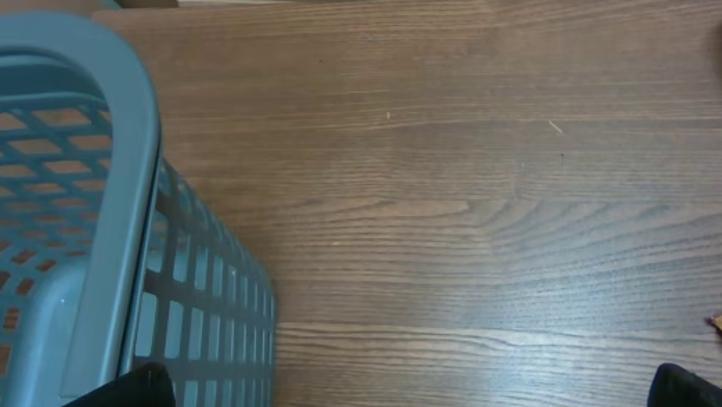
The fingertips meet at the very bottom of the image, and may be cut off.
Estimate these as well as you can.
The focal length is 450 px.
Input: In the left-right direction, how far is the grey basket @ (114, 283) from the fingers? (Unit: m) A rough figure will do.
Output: 0.10 metres to the left
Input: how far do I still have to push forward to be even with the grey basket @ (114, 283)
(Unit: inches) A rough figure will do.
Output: 2 inches
